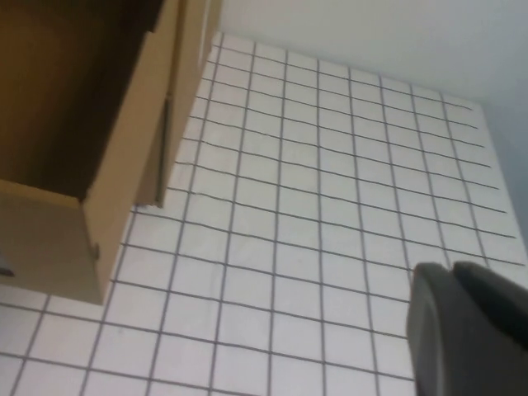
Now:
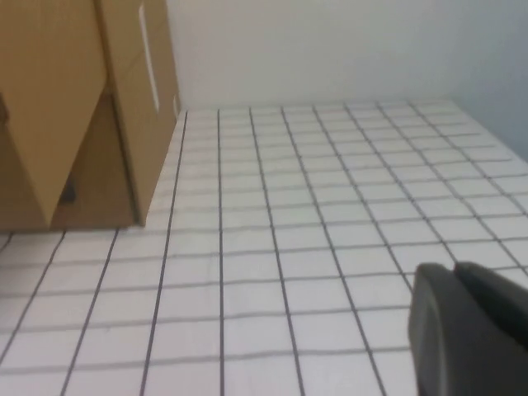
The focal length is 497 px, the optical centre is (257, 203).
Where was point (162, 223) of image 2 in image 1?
[179, 207]
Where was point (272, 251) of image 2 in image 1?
[270, 274]
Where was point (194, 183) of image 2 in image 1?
[215, 156]
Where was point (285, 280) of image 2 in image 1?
[275, 313]
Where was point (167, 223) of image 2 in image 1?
[183, 209]
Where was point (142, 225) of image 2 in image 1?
[160, 206]
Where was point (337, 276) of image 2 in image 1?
[318, 320]
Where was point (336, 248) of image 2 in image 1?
[324, 285]
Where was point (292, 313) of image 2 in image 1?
[274, 353]
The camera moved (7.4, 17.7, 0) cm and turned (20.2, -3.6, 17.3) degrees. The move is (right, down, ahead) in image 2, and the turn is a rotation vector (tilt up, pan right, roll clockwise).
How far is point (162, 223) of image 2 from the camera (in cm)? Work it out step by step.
In image 1: (179, 207)
Lens distortion: small
With the camera's turn undone = (179, 207) rotated by (-20.2, 3.6, -17.3) degrees = (239, 408)
Shift in y = 408 - 223 = 185 px
Pixels from centre = 408 - 203 = 205 px
Depth = (focal length * move down - pixels from centre * move ahead) / shift = (497 * 17.7 - 205 * 0) / 185 = (8796.9 - 0) / 185 = 8796.9 / 185 = 47.6 cm
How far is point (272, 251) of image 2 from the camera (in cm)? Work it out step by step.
In image 1: (270, 274)
Lens distortion: small
With the camera's turn undone = (270, 274) rotated by (-20.2, 3.6, -17.3) degrees = (357, 455)
Shift in y = 455 - 251 = 204 px
Pixels from centre = 455 - 203 = 252 px
Depth = (focal length * move down - pixels from centre * move ahead) / shift = (497 * 17.7 - 252 * 0) / 204 = (8796.9 - 0) / 204 = 8796.9 / 204 = 43.1 cm
